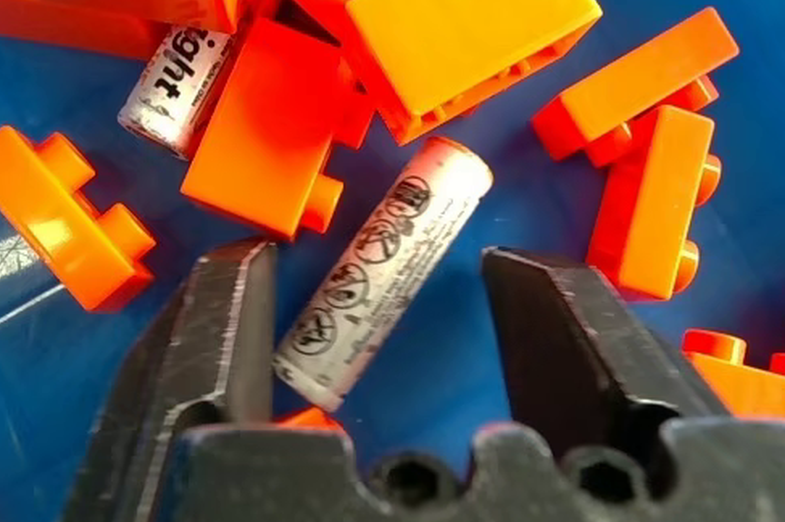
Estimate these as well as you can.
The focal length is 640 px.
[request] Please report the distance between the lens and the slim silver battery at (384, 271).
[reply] Approximately 102 millimetres.
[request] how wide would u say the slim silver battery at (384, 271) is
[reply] Approximately 13 millimetres.
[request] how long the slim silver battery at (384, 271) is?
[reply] Approximately 48 millimetres.
